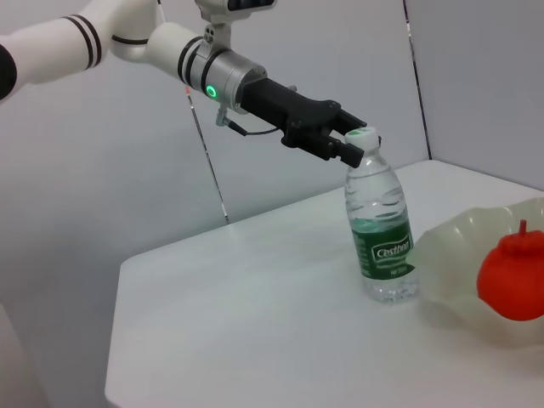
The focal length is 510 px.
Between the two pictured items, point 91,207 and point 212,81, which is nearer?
point 212,81

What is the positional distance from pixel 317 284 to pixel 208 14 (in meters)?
0.333

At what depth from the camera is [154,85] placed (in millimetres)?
857

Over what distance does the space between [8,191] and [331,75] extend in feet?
1.904

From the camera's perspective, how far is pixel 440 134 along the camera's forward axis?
944mm

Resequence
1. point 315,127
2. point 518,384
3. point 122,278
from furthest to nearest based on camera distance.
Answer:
point 122,278
point 315,127
point 518,384

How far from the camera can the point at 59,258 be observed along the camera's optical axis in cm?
89.8

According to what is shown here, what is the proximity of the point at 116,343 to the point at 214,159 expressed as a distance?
392 millimetres

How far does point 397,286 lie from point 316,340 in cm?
10.1

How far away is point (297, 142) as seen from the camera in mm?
513

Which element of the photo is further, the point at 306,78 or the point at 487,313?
the point at 306,78

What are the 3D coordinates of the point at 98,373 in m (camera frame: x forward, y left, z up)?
(0.974, 0.336, -0.316)

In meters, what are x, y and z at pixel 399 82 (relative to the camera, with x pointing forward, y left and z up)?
(0.952, -0.225, 0.227)

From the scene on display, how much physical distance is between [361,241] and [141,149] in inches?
19.45

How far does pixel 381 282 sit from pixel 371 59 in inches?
20.60

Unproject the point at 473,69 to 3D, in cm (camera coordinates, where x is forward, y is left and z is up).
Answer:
(79.0, -29.7, 20.7)

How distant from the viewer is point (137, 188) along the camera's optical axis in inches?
35.38

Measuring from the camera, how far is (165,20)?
83.1cm

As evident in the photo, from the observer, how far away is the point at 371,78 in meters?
0.938

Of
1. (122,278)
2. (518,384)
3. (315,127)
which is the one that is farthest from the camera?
(122,278)

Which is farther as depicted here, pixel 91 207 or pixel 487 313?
pixel 91 207

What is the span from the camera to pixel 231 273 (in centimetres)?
73.2

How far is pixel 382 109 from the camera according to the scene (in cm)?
96.0
